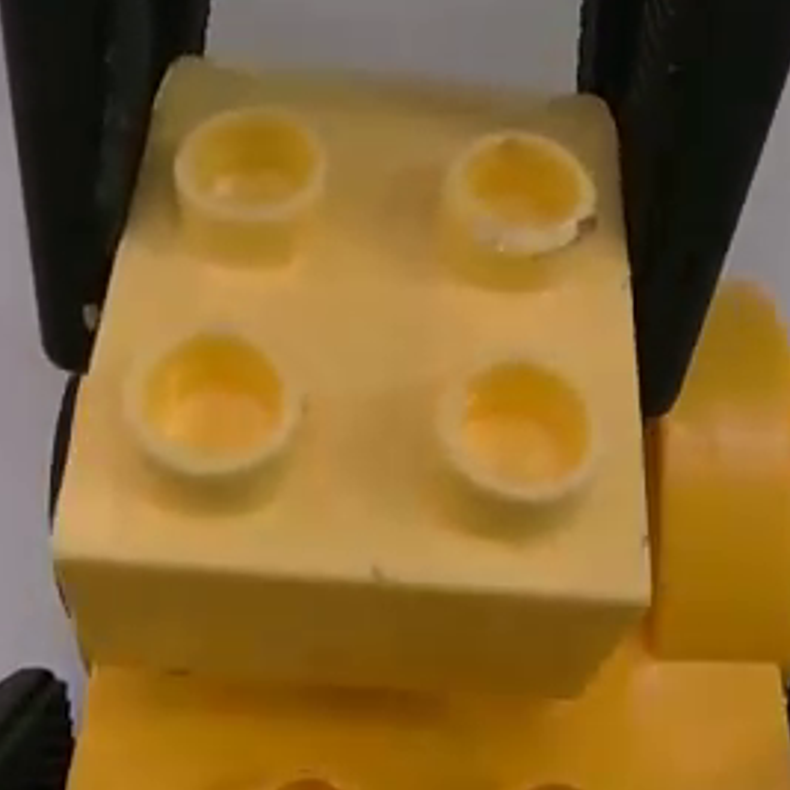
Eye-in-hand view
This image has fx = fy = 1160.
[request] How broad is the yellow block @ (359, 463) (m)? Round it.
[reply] 0.03 m
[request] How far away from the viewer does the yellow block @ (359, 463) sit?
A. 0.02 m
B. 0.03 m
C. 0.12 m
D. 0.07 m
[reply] D.
